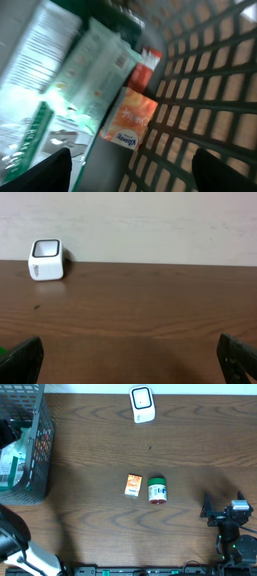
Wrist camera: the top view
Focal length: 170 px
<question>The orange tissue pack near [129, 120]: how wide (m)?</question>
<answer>0.053 m</answer>
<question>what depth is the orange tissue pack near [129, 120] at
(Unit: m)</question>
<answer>0.224 m</answer>
